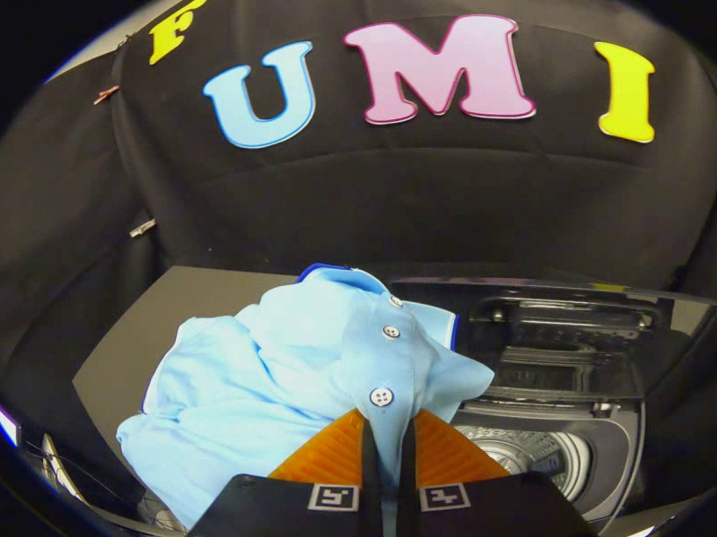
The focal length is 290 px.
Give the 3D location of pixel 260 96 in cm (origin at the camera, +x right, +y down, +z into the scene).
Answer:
(-31.2, -60.0, 70.9)

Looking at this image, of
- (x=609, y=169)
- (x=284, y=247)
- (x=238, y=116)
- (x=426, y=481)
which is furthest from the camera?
(x=284, y=247)

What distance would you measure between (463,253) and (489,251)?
3.37 inches

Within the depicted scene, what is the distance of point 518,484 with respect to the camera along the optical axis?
0.053 meters

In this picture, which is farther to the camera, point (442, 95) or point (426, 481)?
point (442, 95)

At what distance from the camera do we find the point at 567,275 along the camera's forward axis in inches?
32.64

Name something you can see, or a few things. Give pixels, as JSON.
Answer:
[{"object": "light-blue shirt", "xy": [259, 379]}, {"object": "drum", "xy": [528, 449]}, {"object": "washing machine", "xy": [599, 459]}]

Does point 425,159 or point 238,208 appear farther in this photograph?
point 238,208

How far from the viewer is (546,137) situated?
0.581 meters

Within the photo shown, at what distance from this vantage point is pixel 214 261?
126.5 cm

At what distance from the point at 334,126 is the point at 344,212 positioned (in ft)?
1.030

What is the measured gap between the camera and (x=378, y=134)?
72.9 centimetres

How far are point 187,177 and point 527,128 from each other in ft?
3.816

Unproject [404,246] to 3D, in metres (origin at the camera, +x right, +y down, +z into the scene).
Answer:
(0.149, -0.082, 0.959)

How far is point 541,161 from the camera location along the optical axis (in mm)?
631

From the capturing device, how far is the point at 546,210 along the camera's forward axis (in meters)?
0.717

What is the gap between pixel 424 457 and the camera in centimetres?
8.5

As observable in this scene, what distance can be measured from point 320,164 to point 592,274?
3.282ft
